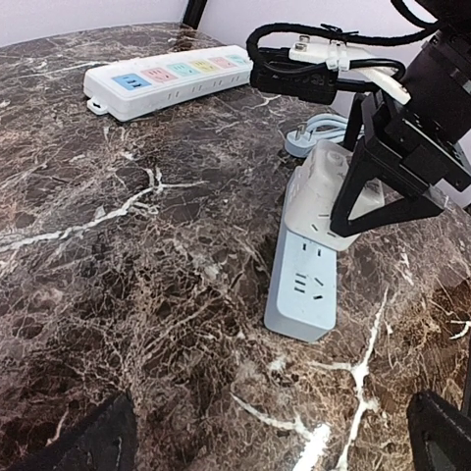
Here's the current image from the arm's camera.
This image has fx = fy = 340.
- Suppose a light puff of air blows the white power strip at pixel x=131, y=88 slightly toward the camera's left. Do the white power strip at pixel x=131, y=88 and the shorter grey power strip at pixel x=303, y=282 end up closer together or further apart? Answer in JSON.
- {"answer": "further apart"}
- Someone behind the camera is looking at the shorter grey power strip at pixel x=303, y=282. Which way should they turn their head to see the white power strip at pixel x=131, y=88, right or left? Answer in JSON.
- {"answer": "left"}
